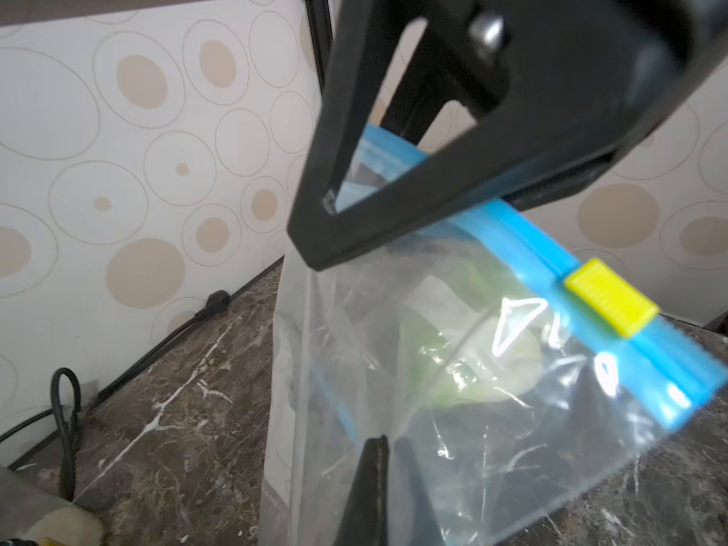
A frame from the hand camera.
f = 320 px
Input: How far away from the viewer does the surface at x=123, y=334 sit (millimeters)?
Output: 522 millimeters.
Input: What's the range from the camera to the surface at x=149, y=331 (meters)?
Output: 0.550 meters.
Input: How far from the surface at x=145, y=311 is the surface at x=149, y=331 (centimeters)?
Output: 3.5 centimeters.
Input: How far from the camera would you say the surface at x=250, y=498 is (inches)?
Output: 14.1 inches.
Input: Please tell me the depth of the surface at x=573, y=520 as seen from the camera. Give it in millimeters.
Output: 297 millimeters.
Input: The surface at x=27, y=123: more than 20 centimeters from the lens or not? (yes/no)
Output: Yes.
